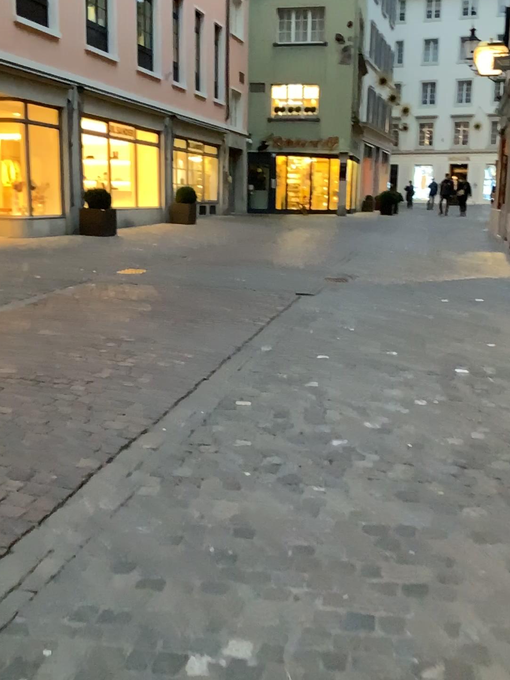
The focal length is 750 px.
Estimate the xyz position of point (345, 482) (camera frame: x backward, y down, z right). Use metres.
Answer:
(-3.26, 0.62, 0.39)

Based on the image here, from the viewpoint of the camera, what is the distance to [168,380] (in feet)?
16.1

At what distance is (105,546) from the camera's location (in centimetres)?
269

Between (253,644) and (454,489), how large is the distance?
138 centimetres

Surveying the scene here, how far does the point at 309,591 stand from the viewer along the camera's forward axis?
237 cm

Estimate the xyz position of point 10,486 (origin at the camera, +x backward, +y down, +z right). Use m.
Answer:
(-3.17, 0.61, -1.02)

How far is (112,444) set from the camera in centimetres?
374

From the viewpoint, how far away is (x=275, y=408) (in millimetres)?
4370

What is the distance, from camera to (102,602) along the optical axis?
2326 mm

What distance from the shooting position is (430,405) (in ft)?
14.5

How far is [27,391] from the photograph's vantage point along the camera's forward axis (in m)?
4.49

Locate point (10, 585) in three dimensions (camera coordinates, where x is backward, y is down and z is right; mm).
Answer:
(-2431, 786, -783)

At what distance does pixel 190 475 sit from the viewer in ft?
11.0

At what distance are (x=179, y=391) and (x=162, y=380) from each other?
259 millimetres
